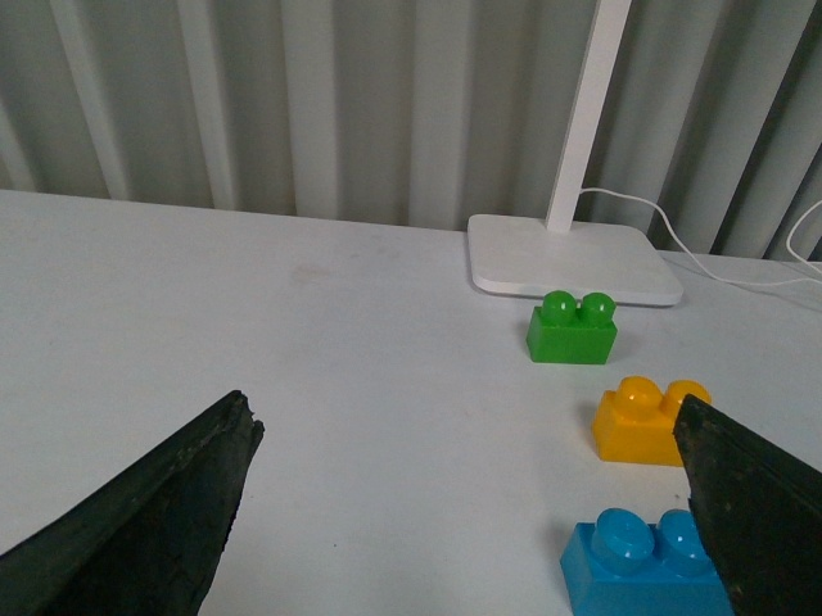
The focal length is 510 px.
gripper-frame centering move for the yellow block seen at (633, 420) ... Right by 13.6 cm / down by 15.9 cm.
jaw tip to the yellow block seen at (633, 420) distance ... 27.2 cm.
